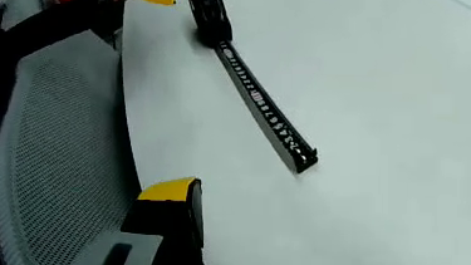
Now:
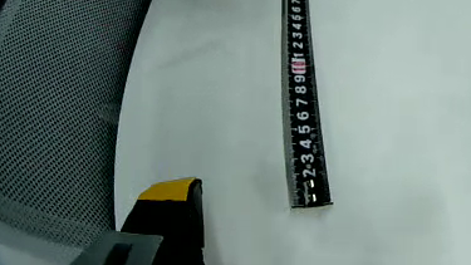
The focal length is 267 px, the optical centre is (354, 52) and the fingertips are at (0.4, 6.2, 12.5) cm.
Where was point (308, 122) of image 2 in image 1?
[295, 141]
